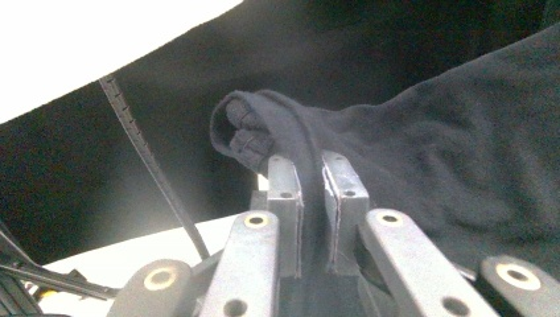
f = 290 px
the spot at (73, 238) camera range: 114 centimeters
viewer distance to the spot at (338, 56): 106 centimeters
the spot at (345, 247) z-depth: 8 centimeters
